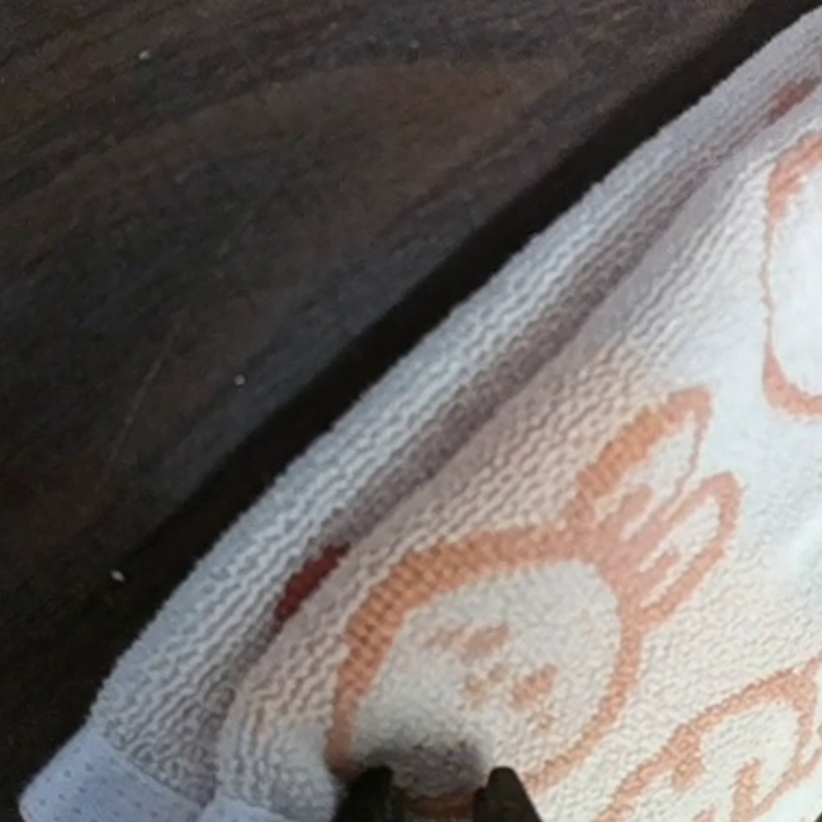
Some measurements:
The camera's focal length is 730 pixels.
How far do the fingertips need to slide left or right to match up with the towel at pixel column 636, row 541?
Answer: It's 2.6 cm to the right.
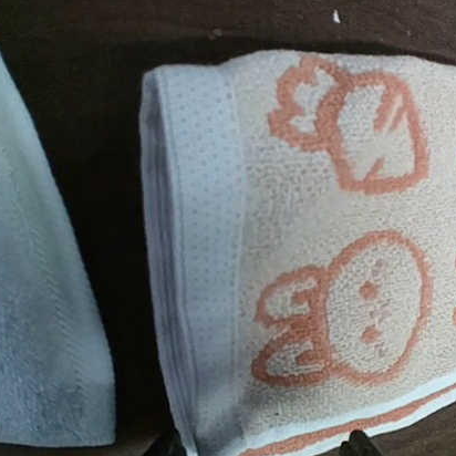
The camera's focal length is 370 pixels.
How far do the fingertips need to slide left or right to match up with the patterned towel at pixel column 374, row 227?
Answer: It's 3.3 cm to the right.
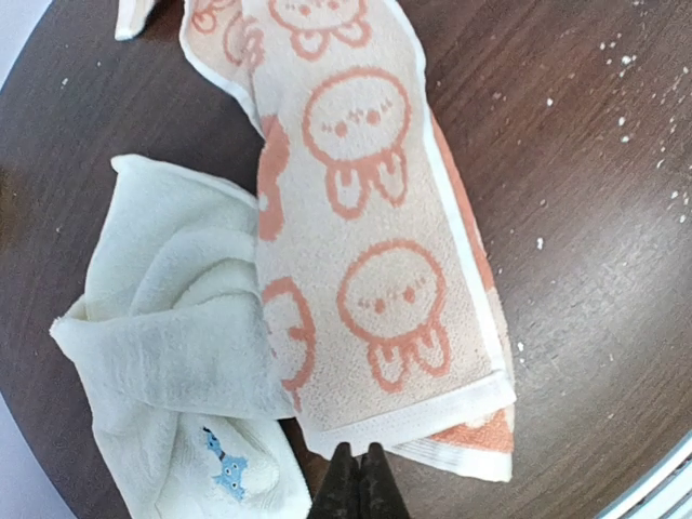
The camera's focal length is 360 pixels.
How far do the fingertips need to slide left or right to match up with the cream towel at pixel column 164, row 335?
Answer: It's 10.4 cm to the left.
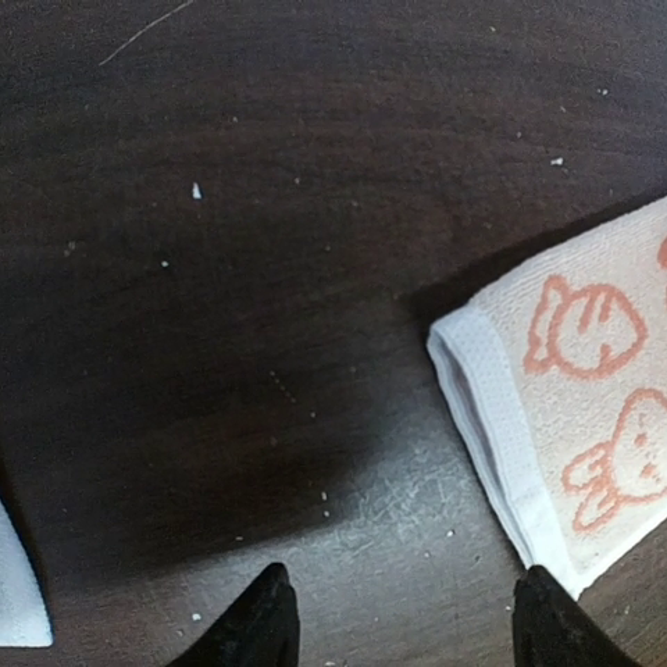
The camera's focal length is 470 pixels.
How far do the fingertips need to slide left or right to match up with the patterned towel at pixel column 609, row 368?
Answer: It's 7.3 cm to the right.
